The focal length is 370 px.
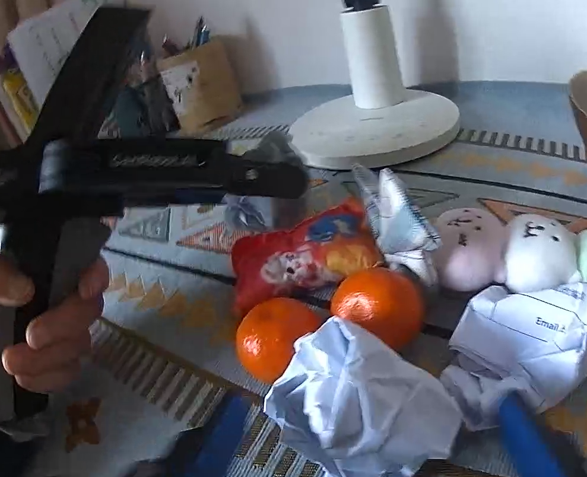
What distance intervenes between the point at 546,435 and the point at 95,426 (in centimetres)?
21.8

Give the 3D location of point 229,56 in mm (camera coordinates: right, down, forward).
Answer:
(-102, -262, 480)

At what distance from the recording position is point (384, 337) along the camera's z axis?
0.135 m

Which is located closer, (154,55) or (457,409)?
(457,409)

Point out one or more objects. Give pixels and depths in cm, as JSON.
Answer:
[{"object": "white paper ball", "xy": [365, 409], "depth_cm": 8.9}]

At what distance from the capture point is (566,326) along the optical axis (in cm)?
9.8

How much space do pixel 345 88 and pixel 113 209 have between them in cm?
34.4

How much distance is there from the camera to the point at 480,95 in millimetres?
323

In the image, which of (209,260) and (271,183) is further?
(209,260)

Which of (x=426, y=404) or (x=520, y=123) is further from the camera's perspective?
(x=520, y=123)

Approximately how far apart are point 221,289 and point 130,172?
10.8cm

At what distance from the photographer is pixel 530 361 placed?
10.6cm

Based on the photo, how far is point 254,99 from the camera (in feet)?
1.654

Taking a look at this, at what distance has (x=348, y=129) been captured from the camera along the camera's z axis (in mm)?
309

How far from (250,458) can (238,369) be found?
47 millimetres

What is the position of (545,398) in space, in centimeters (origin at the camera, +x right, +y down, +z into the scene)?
(9.2, 5.8, 10.3)

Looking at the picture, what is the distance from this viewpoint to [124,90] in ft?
1.715

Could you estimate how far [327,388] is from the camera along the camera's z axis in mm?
95
